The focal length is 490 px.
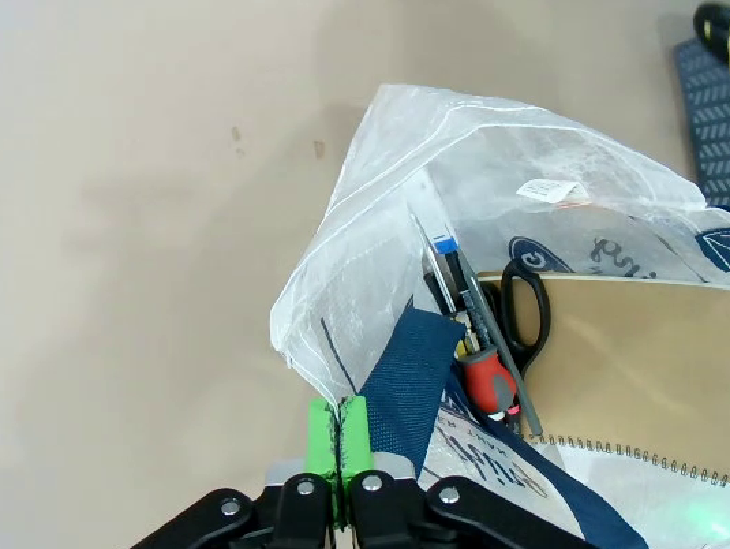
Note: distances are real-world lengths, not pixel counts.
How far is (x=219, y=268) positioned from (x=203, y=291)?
1.9cm

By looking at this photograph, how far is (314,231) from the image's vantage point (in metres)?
0.342

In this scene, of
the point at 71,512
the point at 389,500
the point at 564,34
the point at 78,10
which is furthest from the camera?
the point at 564,34

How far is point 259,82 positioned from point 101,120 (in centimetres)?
11.7

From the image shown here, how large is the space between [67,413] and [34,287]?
0.321 ft

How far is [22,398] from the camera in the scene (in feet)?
1.015

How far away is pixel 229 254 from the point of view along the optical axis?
333 mm

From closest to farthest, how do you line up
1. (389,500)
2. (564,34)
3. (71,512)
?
(389,500), (71,512), (564,34)

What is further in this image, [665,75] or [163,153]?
[665,75]

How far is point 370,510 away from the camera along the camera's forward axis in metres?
0.094

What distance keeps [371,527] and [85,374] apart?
1.019 ft

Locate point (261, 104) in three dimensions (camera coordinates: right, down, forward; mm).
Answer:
(-72, -119, 327)

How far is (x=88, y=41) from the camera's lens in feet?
0.972

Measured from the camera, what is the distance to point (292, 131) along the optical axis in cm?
33.2

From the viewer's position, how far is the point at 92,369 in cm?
32.0

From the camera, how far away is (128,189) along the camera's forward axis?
1.032 ft

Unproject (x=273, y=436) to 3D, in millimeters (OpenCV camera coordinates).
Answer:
(-68, 120, 350)

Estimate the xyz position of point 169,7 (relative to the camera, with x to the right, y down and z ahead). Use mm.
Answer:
(-141, -196, 306)

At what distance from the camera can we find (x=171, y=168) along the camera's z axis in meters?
0.319

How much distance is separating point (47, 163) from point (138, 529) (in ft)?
0.962

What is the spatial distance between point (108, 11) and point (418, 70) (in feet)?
0.778

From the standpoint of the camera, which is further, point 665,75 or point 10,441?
point 665,75

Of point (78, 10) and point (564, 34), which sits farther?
point (564, 34)
